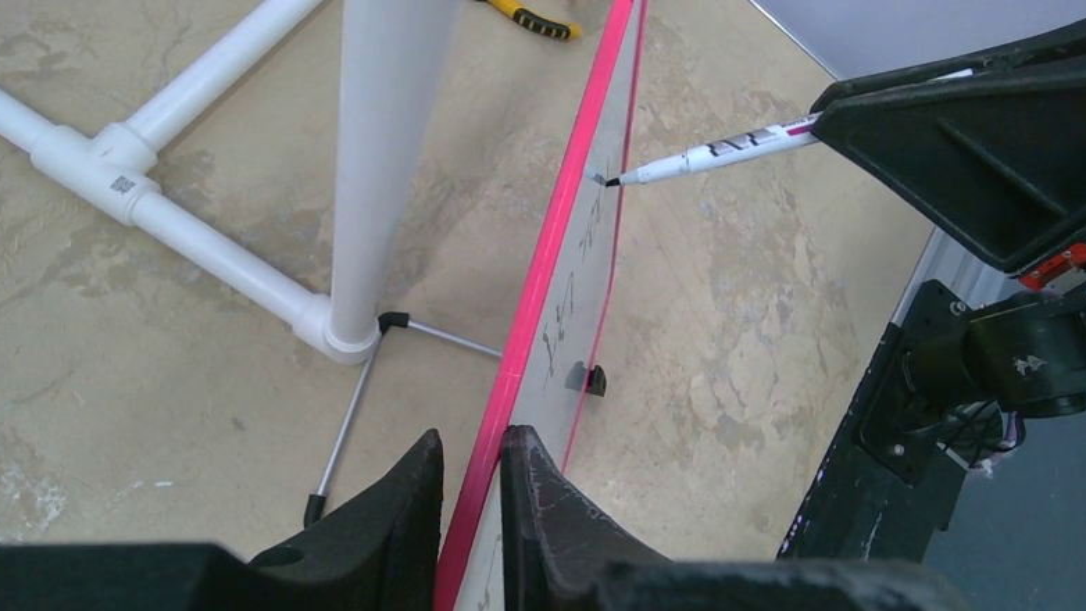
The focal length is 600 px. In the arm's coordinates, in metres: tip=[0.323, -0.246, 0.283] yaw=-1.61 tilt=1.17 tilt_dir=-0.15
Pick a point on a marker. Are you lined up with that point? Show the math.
Marker: pixel (779, 138)
Spot straight below the gripper: (481, 436)
Error right in the picture ≈ 0.111 m
Error up in the picture ≈ 0.114 m
Picture right, in the arm's axes = (cos(yaw), sin(yaw)) = (cos(-1.61), sin(-1.61)) = (-0.039, -0.999)
Picture up, in the arm's axes = (-sin(yaw), cos(yaw)) = (0.999, -0.039)
Move = error right * picture right + error up * picture up = 0.111 * (-0.039, -0.999) + 0.114 * (0.999, -0.039) = (0.110, -0.115) m
New position = tip + move = (0.323, -0.246) + (0.110, -0.115) = (0.433, -0.361) m
Length of the move = sqrt(0.110^2 + (-0.115)^2) = 0.159 m
Lined up (within 0.02 m)? 0.159 >= 0.02, so no
